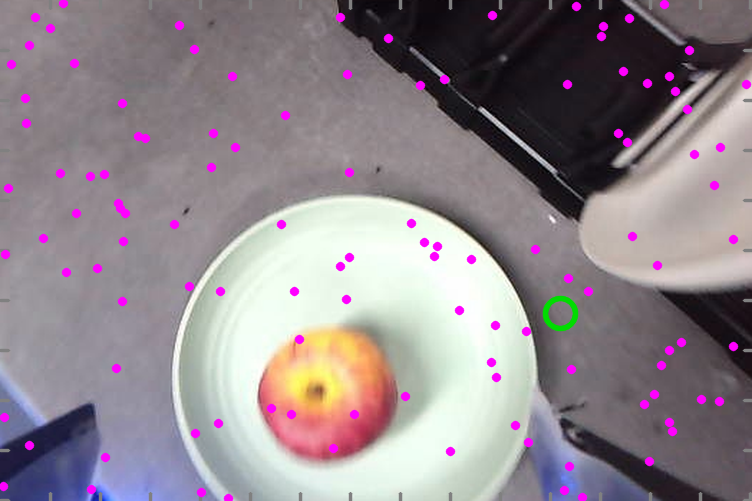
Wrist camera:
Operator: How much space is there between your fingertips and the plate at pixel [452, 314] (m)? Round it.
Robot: 0.25 meters.
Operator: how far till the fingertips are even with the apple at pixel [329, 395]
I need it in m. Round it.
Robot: 0.16 meters.
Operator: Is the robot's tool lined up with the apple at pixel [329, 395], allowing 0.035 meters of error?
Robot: No.
